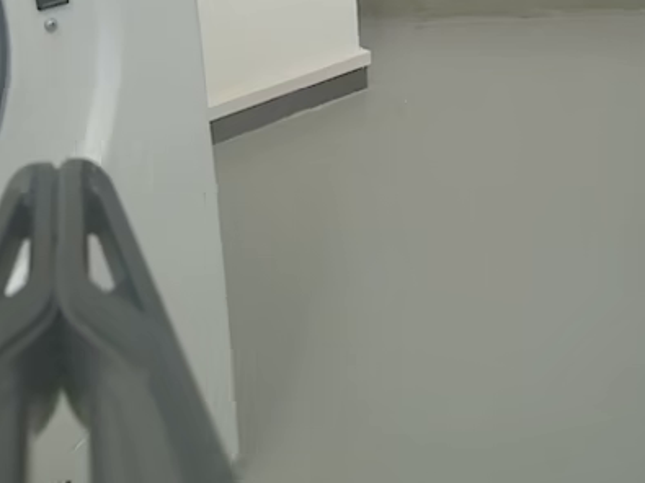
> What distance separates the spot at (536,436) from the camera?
0.82 m
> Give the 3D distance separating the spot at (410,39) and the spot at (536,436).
1.02 m
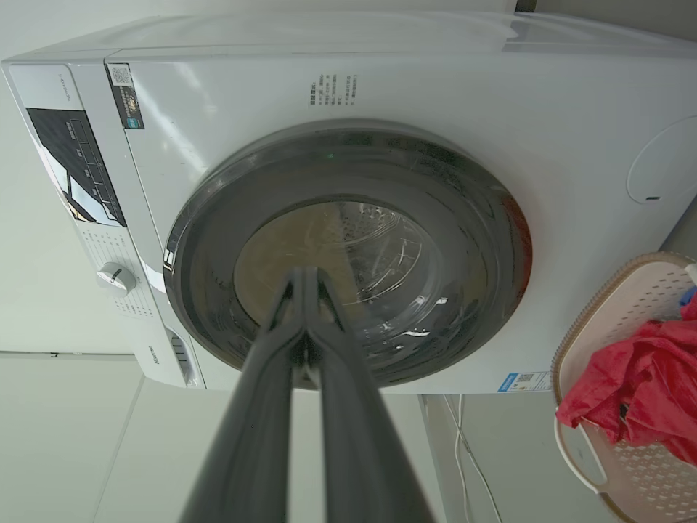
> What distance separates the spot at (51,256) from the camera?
1.11 m
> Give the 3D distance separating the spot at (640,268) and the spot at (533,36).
0.29 m
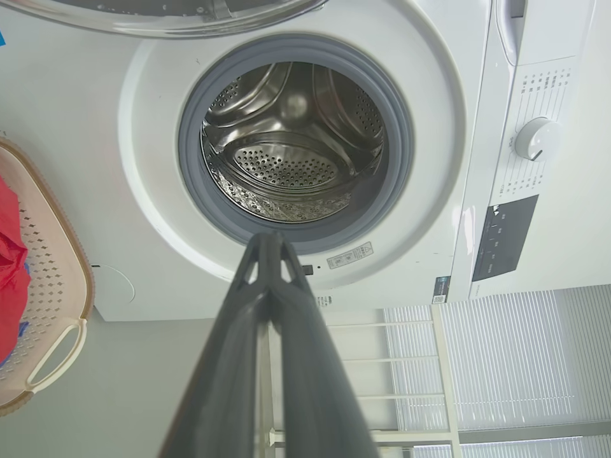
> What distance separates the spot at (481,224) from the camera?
0.51 m
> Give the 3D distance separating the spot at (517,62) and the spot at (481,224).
0.23 m
